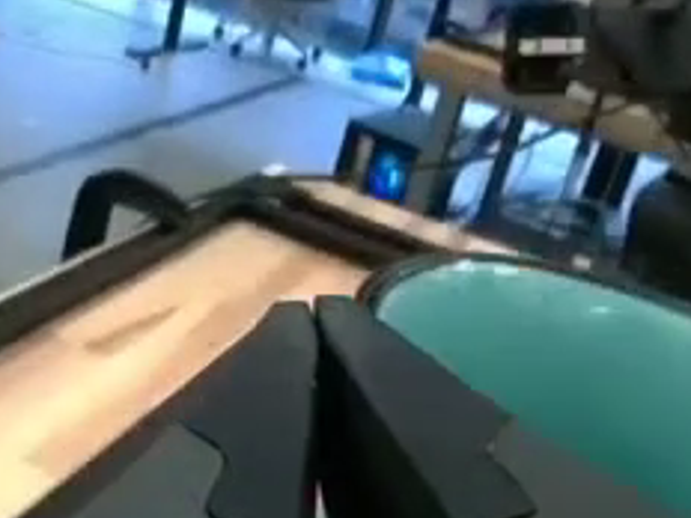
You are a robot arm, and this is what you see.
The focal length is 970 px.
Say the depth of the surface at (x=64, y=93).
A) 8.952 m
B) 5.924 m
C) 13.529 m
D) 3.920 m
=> D)
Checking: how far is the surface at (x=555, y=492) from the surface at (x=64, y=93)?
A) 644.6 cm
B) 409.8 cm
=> B)
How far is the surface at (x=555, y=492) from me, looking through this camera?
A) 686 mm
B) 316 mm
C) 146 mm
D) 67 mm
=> D)
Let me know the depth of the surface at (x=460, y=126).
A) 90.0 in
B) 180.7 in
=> A)
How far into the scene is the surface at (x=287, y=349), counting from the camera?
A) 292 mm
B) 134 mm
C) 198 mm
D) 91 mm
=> D)
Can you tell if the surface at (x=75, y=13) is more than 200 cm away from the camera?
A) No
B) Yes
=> B)
